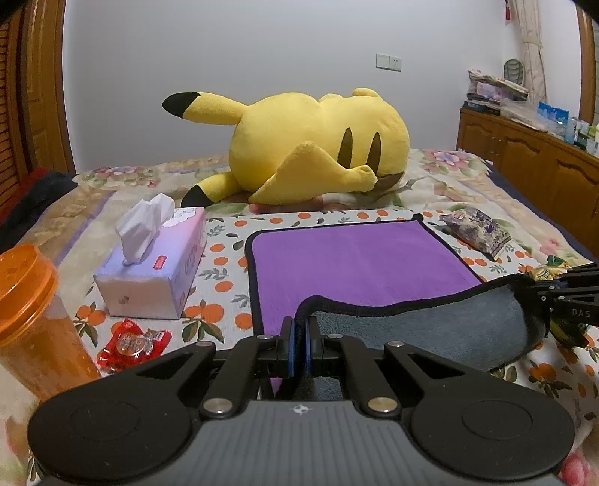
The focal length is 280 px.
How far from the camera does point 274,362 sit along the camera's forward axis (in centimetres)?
9.5

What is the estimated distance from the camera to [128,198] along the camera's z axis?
21.83 inches

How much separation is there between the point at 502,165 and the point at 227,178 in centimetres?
157.0

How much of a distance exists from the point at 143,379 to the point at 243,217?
41.5cm

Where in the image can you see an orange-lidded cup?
[34, 318]

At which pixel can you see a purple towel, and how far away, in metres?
(356, 262), 0.352 metres

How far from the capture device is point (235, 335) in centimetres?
24.9

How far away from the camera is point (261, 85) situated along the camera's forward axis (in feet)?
4.294

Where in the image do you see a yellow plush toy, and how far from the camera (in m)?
(311, 146), 0.418 m

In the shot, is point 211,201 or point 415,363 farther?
point 211,201

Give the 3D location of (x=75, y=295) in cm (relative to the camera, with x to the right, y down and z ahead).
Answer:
(-29.4, 4.7, 26.8)

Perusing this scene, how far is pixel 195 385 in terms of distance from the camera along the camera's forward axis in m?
0.073

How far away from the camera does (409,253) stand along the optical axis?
0.372 meters

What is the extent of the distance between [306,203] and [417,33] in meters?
1.623

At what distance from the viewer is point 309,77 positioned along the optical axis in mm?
1325

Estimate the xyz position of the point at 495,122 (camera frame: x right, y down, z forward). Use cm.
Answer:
(116.2, -82.5, 123.7)

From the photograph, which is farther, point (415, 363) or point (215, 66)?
point (215, 66)

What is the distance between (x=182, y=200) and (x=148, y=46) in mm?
1290

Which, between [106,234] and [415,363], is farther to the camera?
[106,234]

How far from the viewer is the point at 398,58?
129.4 centimetres

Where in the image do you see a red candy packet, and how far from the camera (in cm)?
(133, 344), 21.0 cm

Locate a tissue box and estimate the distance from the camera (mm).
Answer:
(157, 269), 236 mm

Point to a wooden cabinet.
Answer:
(543, 165)
